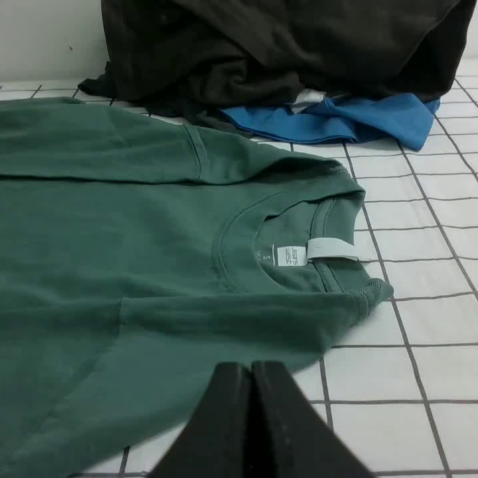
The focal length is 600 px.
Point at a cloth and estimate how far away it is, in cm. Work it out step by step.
Pixel: (355, 120)
Endpoints: (222, 111), (432, 122)
Size in pixels = √((432 - 222)² + (122 - 111)²) = 210 px
Real size ≈ 19.4 cm
Distance from the camera = focal length · real size / size in pixels = 600 · 19.4 / 210 = 55.4 cm
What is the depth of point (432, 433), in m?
0.29
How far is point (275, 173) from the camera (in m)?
0.51
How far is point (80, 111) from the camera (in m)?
0.56
